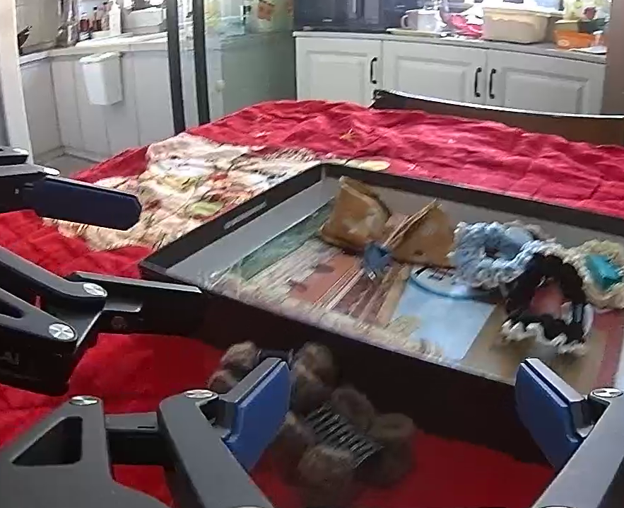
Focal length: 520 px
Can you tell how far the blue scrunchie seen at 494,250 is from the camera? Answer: 336 millimeters
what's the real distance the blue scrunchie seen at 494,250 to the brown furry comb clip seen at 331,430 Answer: 188 millimeters
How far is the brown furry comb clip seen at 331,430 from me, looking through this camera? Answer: 207 millimeters
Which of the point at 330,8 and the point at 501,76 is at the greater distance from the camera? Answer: the point at 330,8
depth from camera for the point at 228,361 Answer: 235 millimeters
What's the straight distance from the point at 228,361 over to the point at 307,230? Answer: 202 millimeters
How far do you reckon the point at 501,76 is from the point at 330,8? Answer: 814 millimeters
